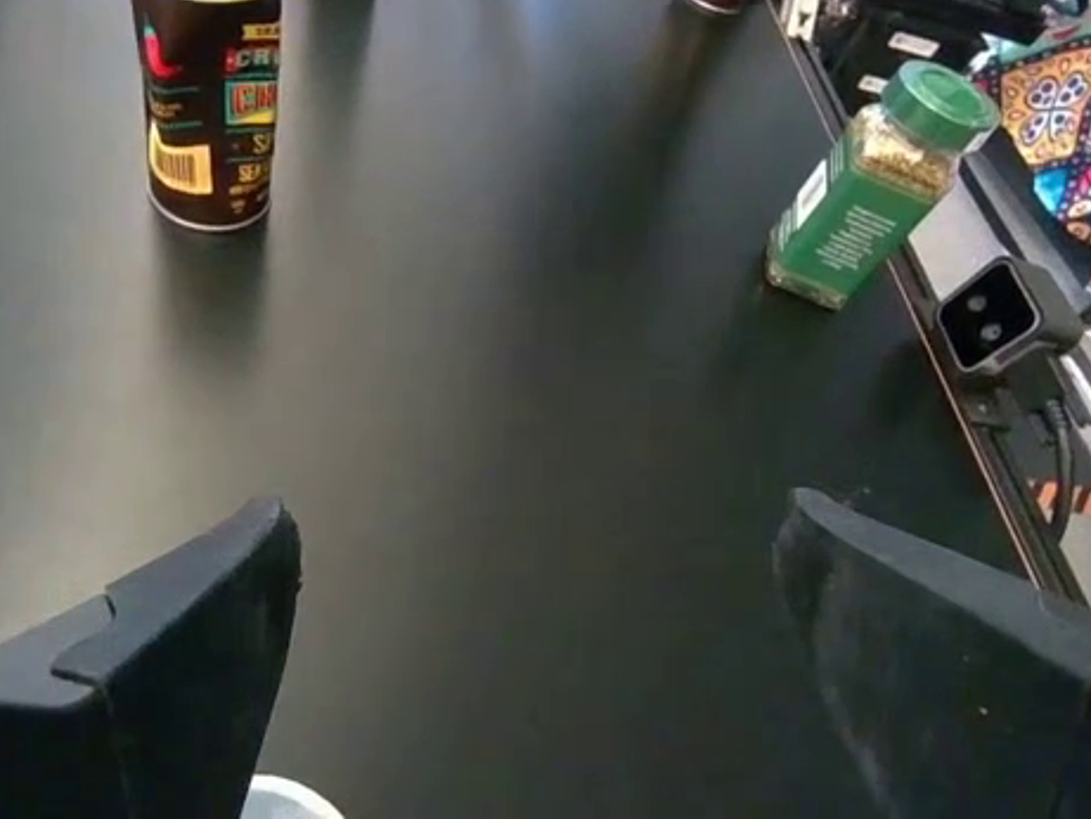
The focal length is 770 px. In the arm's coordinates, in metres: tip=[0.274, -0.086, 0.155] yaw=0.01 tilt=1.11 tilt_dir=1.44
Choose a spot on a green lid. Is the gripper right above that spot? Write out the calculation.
Green lid: pixel (935, 105)
Where the gripper would land: (369, 802)
Gap right in the picture ≈ 0.179 m
Gap up in the picture ≈ 0.225 m
Picture right, in the arm's axes = (cos(yaw), sin(yaw)) = (cos(0.01), sin(0.01)) = (1.000, 0.010)
Picture up, in the arm's axes = (-sin(yaw), cos(yaw)) = (-0.010, 1.000)
Move = gap right × picture right + gap up × picture up = 0.179 × (1.000, 0.010) + 0.225 × (-0.010, 1.000) = (0.177, 0.227) m
Goal = tip + move = (0.274, -0.086) + (0.177, 0.227) = (0.451, 0.141) m
Length of the move = √(0.177² + 0.227²) = 0.288 m
Lined up (within 0.02 m)? 0.288 ≥ 0.02, so no
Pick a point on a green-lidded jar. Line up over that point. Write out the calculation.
Green-lidded jar: pixel (881, 178)
Where the gripper would land: (369, 802)
Gap right in the picture ≈ 0.179 m
Gap up in the picture ≈ 0.226 m
Picture right, in the arm's axes = (cos(yaw), sin(yaw)) = (cos(0.01), sin(0.01)) = (1.000, 0.010)
Picture up, in the arm's axes = (-sin(yaw), cos(yaw)) = (-0.010, 1.000)
Move = gap right × picture right + gap up × picture up = 0.179 × (1.000, 0.010) + 0.226 × (-0.010, 1.000) = (0.177, 0.228) m
Goal = tip + move = (0.274, -0.086) + (0.177, 0.228) = (0.451, 0.142) m
Length of the move = √(0.177² + 0.228²) = 0.289 m
Lined up already (within 0.02 m)? 0.289 ≥ 0.02, so no
